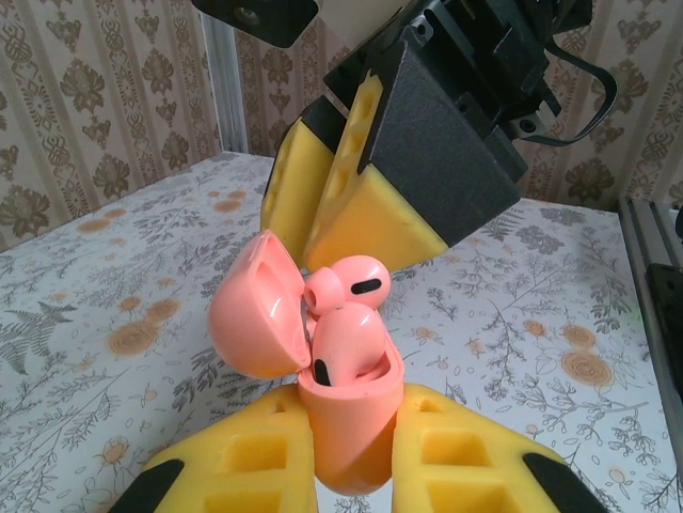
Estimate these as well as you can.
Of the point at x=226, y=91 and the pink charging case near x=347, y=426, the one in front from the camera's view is the pink charging case near x=347, y=426.
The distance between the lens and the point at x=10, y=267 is 0.482 m.
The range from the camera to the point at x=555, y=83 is 0.598 m.
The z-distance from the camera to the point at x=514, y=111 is 0.143 m.
